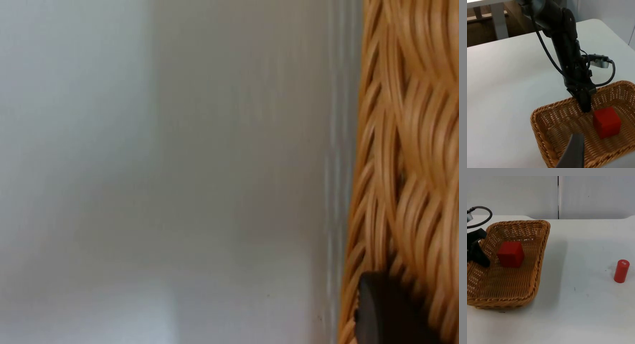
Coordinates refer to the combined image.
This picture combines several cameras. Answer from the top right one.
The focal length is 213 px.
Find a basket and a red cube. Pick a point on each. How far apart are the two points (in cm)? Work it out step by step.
Basket: pixel (593, 148), depth ≈ 51.3 cm
Red cube: pixel (606, 122), depth ≈ 50.3 cm
Gap in the image plane ≈ 7.2 cm
Depth gap = 51.3 - 50.3 = 1.0 cm
Straight-line distance = √(gap in the image plane² + depth gap²) = √(7.2² + 1.0²) = 7.3 cm
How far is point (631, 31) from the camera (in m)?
0.795
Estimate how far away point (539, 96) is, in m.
0.621
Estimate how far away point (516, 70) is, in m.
0.681
